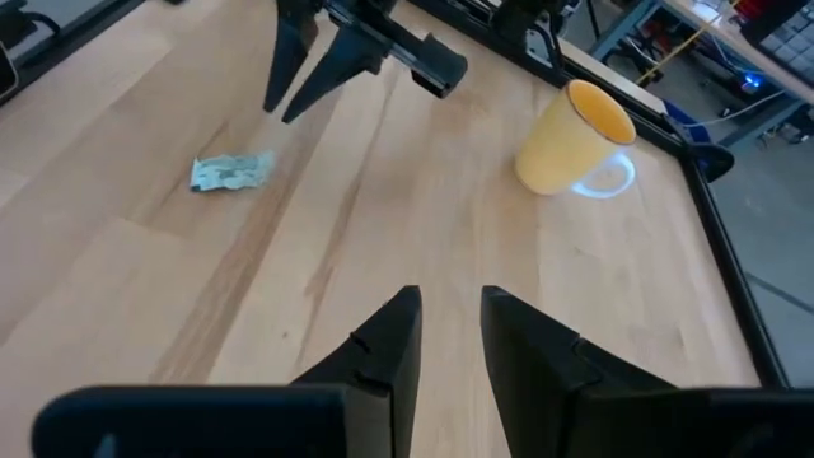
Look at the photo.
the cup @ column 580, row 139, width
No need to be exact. approximately 101 millimetres
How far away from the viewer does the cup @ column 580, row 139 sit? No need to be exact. approximately 385 millimetres
